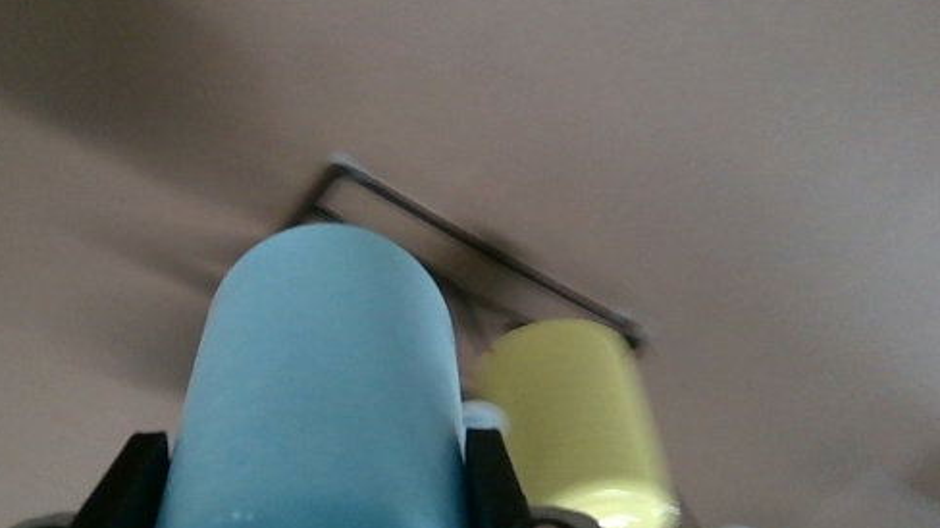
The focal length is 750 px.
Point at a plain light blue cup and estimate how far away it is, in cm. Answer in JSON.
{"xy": [313, 517], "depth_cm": 11.7}
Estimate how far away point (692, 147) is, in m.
0.414
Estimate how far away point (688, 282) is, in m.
0.462
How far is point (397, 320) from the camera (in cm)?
16.8
